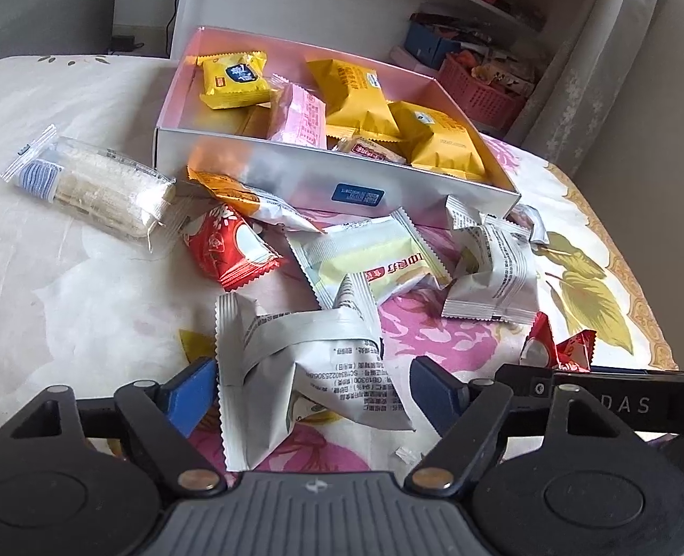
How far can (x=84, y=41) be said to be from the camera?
0.649 meters

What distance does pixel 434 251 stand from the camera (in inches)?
10.45

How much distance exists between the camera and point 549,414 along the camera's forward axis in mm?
80

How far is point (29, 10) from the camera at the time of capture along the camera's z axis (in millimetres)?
376

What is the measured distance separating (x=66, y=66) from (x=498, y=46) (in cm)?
104.8

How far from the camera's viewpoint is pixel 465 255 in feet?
0.810

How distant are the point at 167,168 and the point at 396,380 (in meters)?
0.169

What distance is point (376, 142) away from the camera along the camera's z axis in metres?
0.295

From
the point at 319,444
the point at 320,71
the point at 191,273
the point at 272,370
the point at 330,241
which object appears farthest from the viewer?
the point at 320,71

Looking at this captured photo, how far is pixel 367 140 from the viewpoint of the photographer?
0.922 ft

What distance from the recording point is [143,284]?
0.588ft

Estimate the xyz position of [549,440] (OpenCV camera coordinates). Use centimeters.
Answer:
(4.3, 3.3, 6.9)

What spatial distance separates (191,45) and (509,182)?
0.908 feet

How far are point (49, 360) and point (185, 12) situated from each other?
2.508 ft

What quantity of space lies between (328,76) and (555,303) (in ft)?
0.886

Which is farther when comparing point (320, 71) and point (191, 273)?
point (320, 71)

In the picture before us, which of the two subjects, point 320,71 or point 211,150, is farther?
point 320,71

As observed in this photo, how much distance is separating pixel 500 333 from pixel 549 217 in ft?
0.674

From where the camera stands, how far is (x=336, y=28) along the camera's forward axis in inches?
41.54

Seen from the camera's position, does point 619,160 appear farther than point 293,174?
Yes

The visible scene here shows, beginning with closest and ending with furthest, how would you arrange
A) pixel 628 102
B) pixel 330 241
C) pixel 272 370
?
pixel 272 370 < pixel 330 241 < pixel 628 102

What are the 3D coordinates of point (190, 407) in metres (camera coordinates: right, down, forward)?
(-0.046, 0.040, 0.111)

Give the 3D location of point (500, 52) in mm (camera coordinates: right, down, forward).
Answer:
(432, -592, 871)
